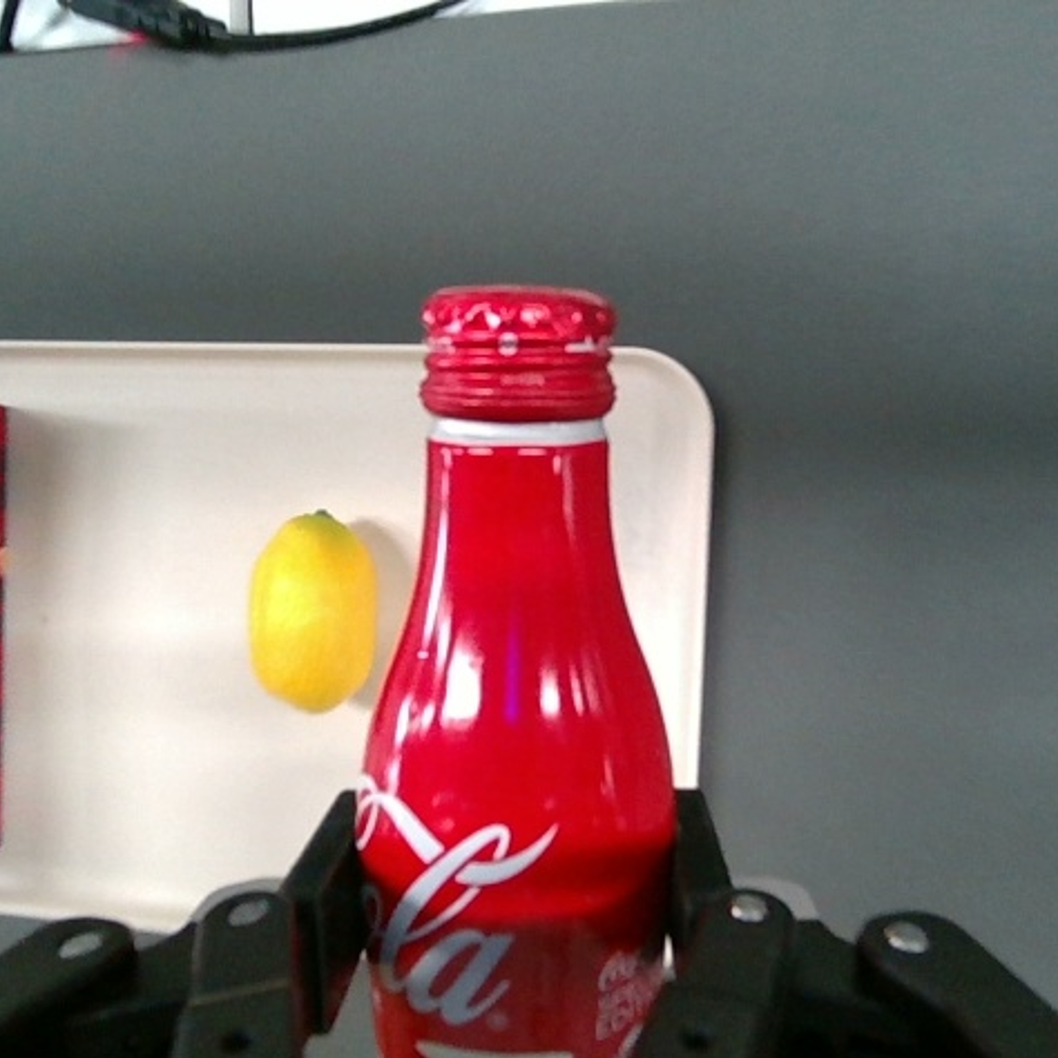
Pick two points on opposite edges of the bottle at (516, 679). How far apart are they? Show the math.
True size ≈ 3.9 cm
Edges: (387, 679), (650, 679)
Size in pixels = 650 - 387 = 263 px
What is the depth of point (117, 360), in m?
0.393
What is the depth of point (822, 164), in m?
0.356
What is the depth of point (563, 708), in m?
0.118
